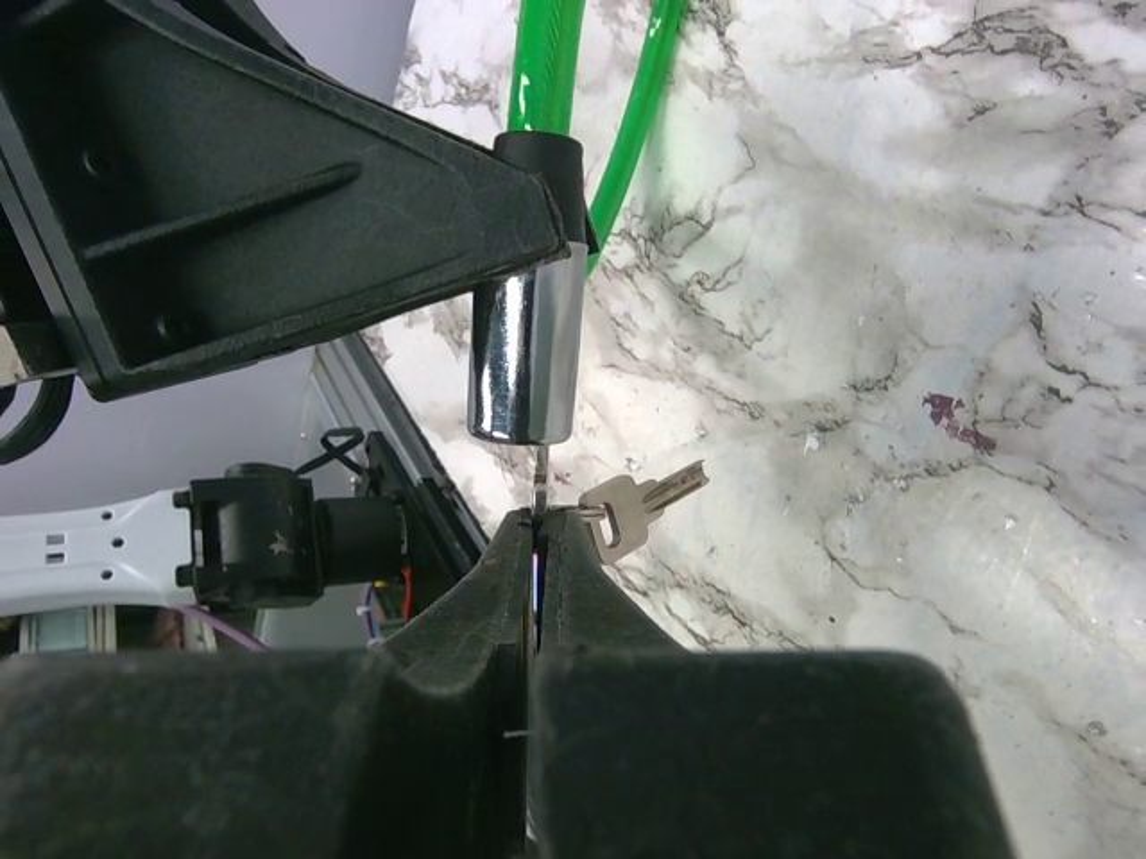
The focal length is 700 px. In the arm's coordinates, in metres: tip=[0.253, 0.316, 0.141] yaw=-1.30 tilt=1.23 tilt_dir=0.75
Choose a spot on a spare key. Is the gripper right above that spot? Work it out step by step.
Spare key: at (643, 503)
Where the gripper would land: (614, 525)
Offset right in the image: about 0.004 m
Offset up in the image: about 0.005 m
Image right, in the arm's axes = (cos(yaw), sin(yaw)) = (cos(-1.30), sin(-1.30)) = (0.267, -0.964)
Image up, in the arm's axes = (-sin(yaw), cos(yaw)) = (0.964, 0.267)
Move = offset right * image right + offset up * image up = 0.004 * (0.267, -0.964) + 0.005 * (0.964, 0.267) = (0.006, -0.003) m
Target = tip + move = (0.253, 0.316) + (0.006, -0.003) = (0.259, 0.313) m
Distance to move = sqrt(0.006^2 + (-0.003)^2) = 0.007 m
Lined up (within 0.02 m)? 0.007 < 0.02, so yes
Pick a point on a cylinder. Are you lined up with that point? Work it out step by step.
Cylinder: at (523, 367)
Where the gripper would land: (614, 525)
Offset right in the image: about 0.015 m (measured parallel to the ground, though from here the point appears left of the landing spot)
Offset up in the image: about 0.030 m
Image right, in the arm's axes = (cos(yaw), sin(yaw)) = (cos(-1.30), sin(-1.30)) = (0.267, -0.964)
Image up, in the arm's axes = (-sin(yaw), cos(yaw)) = (0.964, 0.267)
Move = offset right * image right + offset up * image up = 0.015 * (0.267, -0.964) + 0.030 * (0.964, 0.267) = (0.033, -0.006) m
Target = tip + move = (0.253, 0.316) + (0.033, -0.006) = (0.286, 0.310) m
Distance to move = sqrt(0.033^2 + (-0.006)^2) = 0.034 m
Lined up (within 0.02 m)? 0.034 >= 0.02, so no
